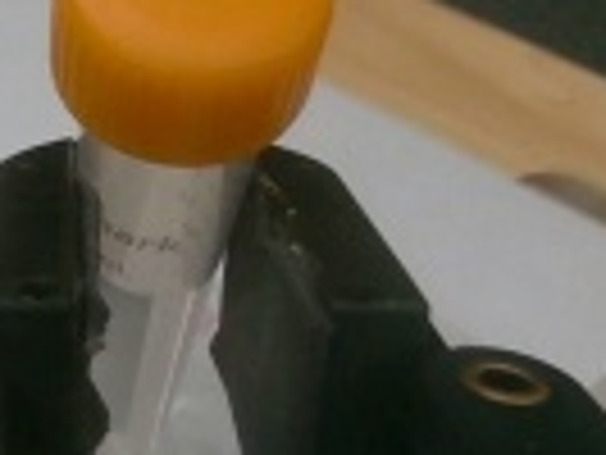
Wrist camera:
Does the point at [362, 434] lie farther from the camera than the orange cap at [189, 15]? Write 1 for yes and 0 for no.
1
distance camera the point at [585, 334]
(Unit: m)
Around 0.320 meters.
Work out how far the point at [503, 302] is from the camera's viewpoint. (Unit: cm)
Around 31.9 centimeters.
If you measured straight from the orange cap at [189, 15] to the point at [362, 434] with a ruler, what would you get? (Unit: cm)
Around 3.8 centimeters.
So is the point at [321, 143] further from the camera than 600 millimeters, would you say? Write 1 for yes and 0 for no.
0
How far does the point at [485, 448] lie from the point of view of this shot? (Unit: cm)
Around 6.9 centimeters.
